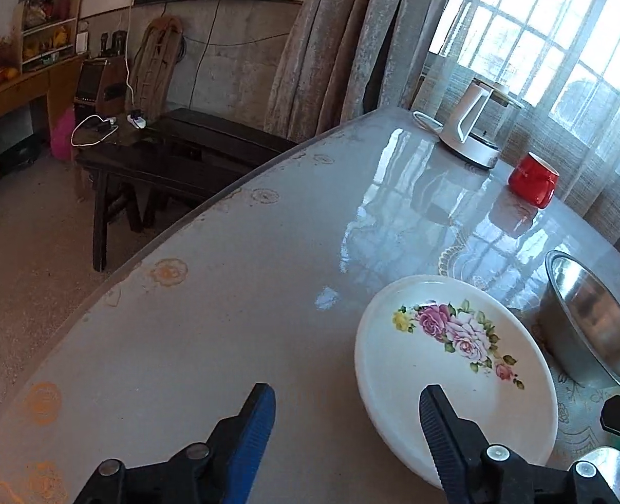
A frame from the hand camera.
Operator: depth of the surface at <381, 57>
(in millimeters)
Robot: 840
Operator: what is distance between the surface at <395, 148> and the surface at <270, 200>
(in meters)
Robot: 0.285
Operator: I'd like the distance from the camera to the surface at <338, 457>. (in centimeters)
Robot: 13.3
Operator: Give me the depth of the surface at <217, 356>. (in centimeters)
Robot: 16.3
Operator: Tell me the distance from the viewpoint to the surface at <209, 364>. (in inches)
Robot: 6.2
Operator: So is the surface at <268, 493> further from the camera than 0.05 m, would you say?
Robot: Yes.
